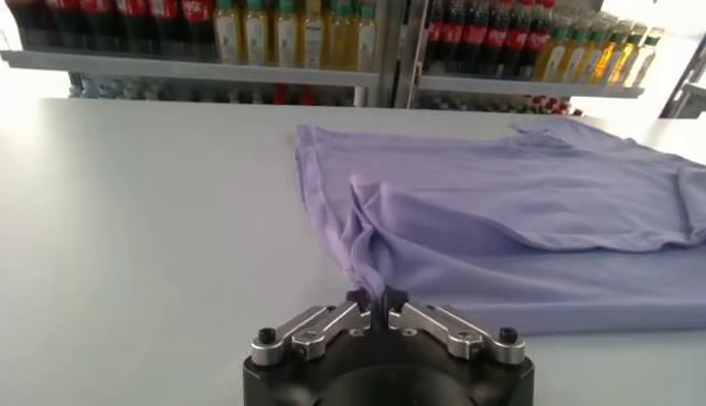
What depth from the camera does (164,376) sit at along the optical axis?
175 mm

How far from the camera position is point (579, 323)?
252 mm

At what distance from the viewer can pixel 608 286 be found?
26.5cm

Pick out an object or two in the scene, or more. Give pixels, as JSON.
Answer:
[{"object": "T-shirt", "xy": [519, 222]}]

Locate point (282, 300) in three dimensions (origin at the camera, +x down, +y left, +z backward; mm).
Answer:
(58, 45, -224)

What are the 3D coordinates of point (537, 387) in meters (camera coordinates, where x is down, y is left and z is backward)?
(0.100, -0.100, -0.198)

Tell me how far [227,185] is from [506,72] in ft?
3.473

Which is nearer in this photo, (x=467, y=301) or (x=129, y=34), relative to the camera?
(x=467, y=301)

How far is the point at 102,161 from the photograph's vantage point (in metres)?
0.329

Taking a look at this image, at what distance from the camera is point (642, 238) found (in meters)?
0.319

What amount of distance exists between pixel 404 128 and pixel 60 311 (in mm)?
403

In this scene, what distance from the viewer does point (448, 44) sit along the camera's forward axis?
3.365 ft

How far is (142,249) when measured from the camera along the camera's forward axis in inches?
9.59

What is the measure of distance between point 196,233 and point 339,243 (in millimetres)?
105

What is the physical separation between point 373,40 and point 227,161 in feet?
2.451

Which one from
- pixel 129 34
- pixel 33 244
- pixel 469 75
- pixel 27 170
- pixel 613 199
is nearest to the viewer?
pixel 33 244

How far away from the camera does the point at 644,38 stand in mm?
1157

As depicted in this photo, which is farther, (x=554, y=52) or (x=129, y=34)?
(x=554, y=52)
